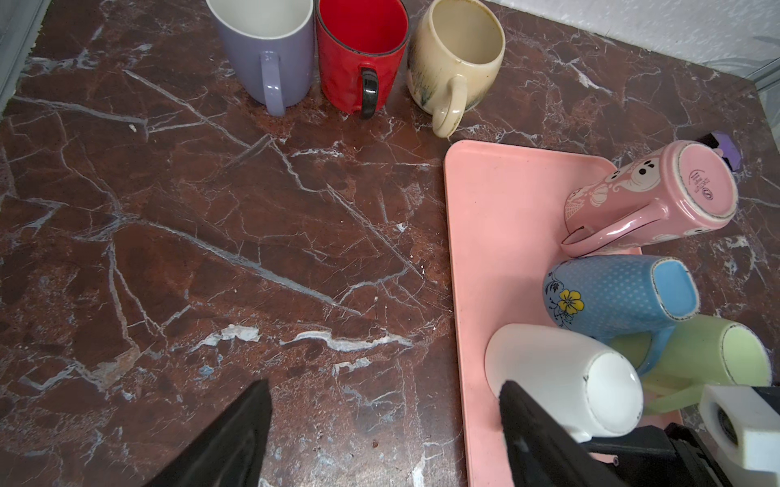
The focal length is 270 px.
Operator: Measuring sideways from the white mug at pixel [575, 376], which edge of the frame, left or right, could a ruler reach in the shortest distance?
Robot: right
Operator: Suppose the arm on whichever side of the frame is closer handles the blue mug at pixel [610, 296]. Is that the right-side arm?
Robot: yes
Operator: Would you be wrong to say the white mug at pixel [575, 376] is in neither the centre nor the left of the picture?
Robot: no
